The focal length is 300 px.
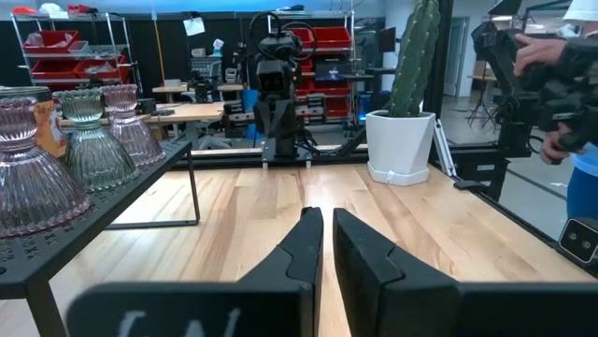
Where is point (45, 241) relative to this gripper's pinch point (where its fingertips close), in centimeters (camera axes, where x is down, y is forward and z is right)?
(2.8, 9.4, -18.4)

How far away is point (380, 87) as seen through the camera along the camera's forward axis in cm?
360.8

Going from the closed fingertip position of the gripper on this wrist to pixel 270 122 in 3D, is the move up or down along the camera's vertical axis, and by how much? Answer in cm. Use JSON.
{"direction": "up", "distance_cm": 10.1}

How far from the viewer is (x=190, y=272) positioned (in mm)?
382

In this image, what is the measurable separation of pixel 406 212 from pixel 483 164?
1.359 ft

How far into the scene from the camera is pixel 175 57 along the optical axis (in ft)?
14.352

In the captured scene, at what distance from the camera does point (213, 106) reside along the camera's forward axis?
8.137 feet

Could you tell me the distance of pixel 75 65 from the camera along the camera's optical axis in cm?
398.7

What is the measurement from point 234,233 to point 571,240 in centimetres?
45.5

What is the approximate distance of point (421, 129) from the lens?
0.589m

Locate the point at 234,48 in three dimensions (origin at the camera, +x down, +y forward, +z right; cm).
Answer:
(-190.3, 466.4, -102.9)

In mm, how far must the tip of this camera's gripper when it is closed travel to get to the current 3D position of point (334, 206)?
443

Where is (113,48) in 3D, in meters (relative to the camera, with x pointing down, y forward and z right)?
(-1.649, 4.015, -2.520)

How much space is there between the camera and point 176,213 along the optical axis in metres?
0.531

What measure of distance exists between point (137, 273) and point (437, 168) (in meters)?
0.657

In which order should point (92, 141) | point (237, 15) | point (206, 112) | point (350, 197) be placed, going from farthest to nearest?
point (237, 15), point (206, 112), point (350, 197), point (92, 141)

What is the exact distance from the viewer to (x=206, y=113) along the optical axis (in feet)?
7.004

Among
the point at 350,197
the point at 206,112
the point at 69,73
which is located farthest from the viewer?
the point at 69,73

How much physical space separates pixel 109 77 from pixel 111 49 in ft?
1.355

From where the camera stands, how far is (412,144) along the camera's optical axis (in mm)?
597

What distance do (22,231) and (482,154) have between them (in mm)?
889

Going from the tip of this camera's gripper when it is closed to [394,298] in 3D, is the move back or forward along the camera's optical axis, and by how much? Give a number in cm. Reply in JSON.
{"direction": "back", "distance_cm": 5.5}

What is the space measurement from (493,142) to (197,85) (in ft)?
7.979

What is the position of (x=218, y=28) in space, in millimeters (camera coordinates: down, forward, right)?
(-2143, 4521, -1252)

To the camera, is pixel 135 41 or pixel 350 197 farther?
pixel 135 41

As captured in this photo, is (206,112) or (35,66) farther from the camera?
(35,66)

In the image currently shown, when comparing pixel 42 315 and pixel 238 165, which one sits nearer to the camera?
pixel 42 315
